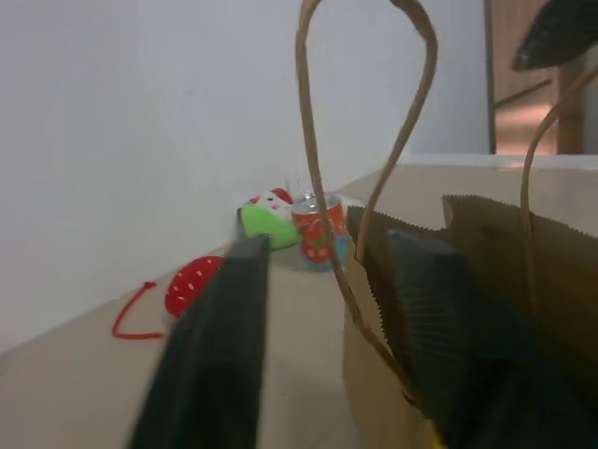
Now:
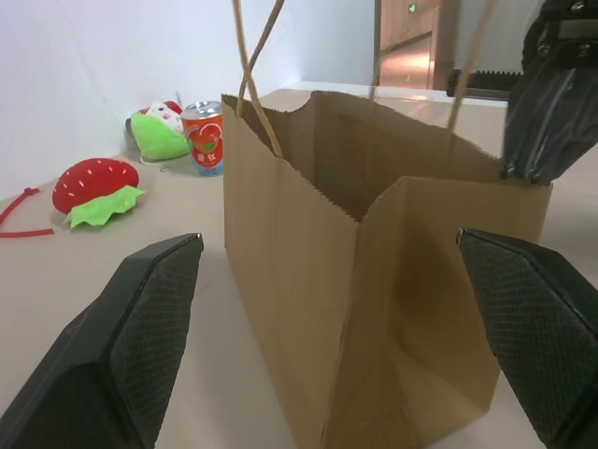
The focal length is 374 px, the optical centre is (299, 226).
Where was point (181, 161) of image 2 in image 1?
[288, 252]
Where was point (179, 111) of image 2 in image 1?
[289, 201]
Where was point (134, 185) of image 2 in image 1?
hidden
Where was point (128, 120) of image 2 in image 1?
[239, 209]
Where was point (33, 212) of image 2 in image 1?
[148, 309]
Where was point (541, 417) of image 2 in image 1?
on the gripper
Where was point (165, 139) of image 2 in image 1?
[274, 230]
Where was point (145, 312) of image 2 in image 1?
on the gripper
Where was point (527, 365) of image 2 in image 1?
on the gripper
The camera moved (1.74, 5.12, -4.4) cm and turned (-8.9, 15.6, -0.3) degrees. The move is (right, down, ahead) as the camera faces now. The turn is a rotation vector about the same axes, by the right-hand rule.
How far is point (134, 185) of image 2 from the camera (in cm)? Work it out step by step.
Same point in image 1: hidden, so can't triangulate
Depth by eye ≈ 44.0 cm
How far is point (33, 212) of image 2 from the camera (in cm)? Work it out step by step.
Same point in image 1: (148, 309)
Lens distortion: small
Without the rotation = (148, 309) rotated by (8.9, -15.6, 0.3) degrees = (17, 257)
Disparity in y = 257 - 212 = 45 px
Pixels from centre = 257 - 226 = 31 px
Depth = (focal length * move down - pixels from centre * move ahead) / disparity = (374 * 5.12 - 31 * (-4.4)) / 45 = (1914.88 - (-136.4)) / 45 = 2051.28 / 45 = 45.6 cm
